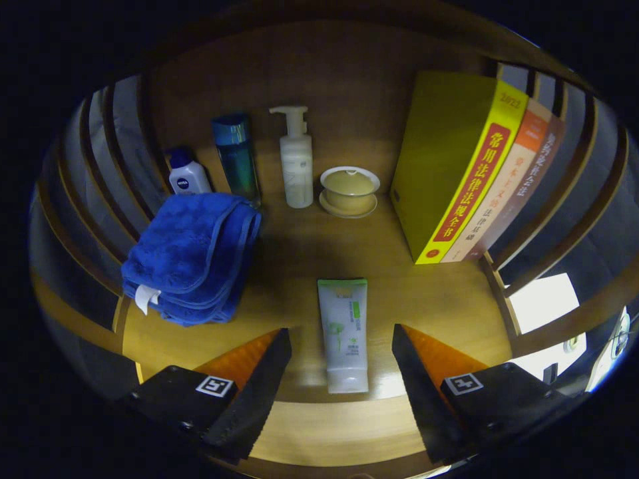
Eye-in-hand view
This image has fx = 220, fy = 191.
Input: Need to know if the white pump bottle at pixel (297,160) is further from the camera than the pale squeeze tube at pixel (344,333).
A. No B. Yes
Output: B
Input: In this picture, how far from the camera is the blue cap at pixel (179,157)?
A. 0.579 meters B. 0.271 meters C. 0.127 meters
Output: B
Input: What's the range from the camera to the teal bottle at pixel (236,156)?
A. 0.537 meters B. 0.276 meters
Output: B
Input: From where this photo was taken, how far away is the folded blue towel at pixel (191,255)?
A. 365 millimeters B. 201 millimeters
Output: B
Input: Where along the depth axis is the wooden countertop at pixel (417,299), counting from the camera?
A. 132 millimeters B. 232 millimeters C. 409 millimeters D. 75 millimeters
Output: B
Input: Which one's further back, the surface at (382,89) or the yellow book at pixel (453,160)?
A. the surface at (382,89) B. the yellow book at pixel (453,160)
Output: A
